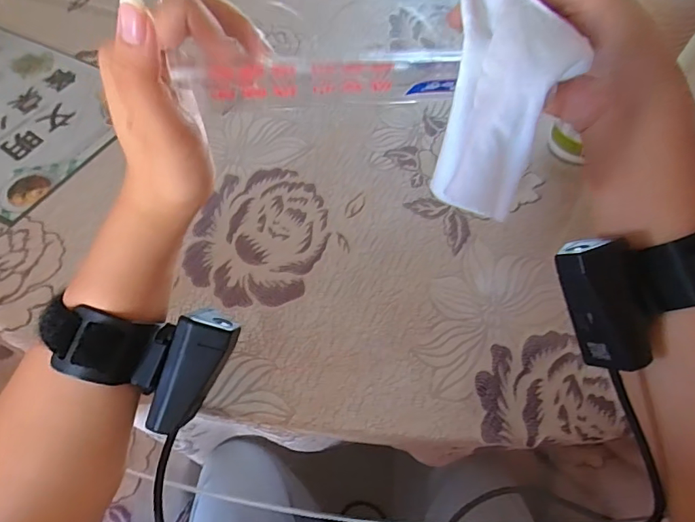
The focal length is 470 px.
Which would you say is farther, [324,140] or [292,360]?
[324,140]

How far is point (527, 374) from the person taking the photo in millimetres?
337

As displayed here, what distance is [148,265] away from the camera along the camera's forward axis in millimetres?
252

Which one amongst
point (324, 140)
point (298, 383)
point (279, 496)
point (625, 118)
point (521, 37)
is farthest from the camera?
point (279, 496)

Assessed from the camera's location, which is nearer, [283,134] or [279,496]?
[283,134]

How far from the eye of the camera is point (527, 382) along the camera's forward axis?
0.34 metres

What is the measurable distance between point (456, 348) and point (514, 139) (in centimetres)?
18.2

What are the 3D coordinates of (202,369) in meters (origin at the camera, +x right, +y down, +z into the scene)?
(-0.082, 0.061, 0.270)

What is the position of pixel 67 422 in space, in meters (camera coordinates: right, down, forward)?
(-0.141, 0.081, 0.243)

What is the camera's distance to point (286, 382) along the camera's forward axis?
33.0 cm

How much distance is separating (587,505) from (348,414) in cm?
46.6

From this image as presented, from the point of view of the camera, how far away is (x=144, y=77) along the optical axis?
185 millimetres

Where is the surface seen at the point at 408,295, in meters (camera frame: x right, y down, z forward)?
(0.048, 0.027, 0.369)

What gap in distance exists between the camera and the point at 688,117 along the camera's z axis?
23.2 cm

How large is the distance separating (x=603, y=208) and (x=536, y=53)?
111 millimetres

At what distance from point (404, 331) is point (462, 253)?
0.09 m

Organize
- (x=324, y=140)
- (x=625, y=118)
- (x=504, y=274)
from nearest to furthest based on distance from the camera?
(x=625, y=118), (x=504, y=274), (x=324, y=140)

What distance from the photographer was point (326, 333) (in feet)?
1.15

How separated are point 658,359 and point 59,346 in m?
0.32

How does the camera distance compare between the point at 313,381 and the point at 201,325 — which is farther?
the point at 313,381

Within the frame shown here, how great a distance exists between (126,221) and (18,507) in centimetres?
14.8

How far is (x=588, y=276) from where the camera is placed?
0.24 metres

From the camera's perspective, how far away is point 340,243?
396mm
